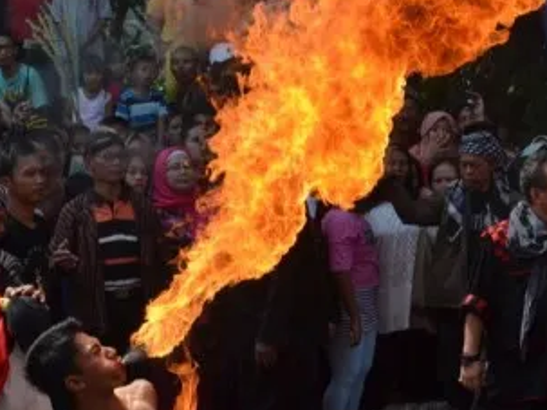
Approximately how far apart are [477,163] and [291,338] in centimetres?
136

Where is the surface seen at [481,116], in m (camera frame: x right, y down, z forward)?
(1.35, -0.58, 10.44)

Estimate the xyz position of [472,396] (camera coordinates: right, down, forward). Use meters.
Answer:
(1.00, 0.96, 8.02)

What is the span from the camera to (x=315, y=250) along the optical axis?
780 cm

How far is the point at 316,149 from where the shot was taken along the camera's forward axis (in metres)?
6.13

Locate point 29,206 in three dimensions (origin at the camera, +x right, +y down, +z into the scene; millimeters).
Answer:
(-1130, 8, 7345)

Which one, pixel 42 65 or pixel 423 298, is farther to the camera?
pixel 42 65

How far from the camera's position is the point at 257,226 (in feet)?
19.1

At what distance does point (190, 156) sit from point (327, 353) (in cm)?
134

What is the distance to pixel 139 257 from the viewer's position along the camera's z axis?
306 inches

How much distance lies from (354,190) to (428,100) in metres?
5.06

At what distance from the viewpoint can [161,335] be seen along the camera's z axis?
533cm

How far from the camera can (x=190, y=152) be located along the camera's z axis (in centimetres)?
867

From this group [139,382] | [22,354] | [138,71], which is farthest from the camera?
[138,71]

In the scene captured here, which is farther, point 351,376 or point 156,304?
point 351,376

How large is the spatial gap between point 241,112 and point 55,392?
71.2 inches

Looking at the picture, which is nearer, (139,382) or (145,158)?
(139,382)

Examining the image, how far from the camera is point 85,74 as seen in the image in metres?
11.3

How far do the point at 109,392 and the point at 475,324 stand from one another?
9.19 ft

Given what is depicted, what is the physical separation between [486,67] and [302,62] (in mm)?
7213

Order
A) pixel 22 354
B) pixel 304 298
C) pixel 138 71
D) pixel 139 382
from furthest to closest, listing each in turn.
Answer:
pixel 138 71 > pixel 304 298 > pixel 22 354 > pixel 139 382

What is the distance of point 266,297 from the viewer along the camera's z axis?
8052 millimetres

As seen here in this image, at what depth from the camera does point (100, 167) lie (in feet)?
25.0
